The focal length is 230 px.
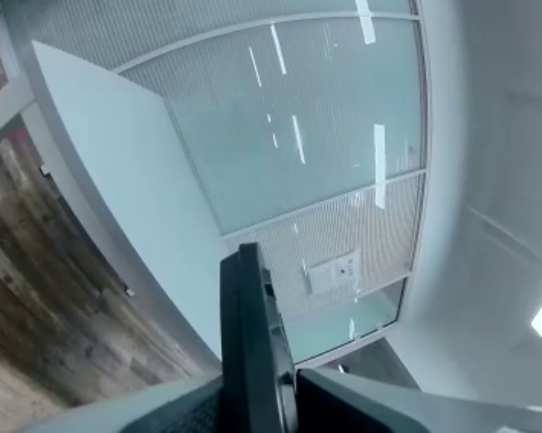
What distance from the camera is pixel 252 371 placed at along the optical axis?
7.9 cm

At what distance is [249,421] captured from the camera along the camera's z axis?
0.062m

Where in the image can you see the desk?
[115, 163]

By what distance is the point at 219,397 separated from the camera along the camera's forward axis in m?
0.074

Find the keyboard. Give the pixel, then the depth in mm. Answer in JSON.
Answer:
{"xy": [249, 377], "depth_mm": 77}

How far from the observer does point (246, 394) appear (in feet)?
0.235

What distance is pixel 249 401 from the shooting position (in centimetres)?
6.9
